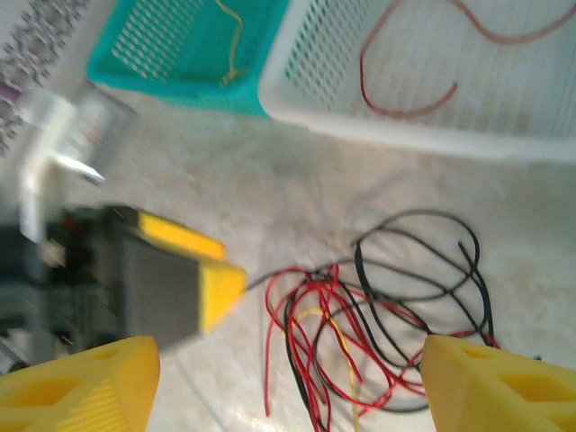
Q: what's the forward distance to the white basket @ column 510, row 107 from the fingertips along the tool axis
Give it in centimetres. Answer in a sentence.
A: In the gripper's forward direction, the gap from the tips to the white basket @ column 510, row 107 measures 26.3 cm.
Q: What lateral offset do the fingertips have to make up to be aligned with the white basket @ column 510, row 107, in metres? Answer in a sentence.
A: Measured sideways from the fingers, the position of the white basket @ column 510, row 107 is 0.204 m to the right.
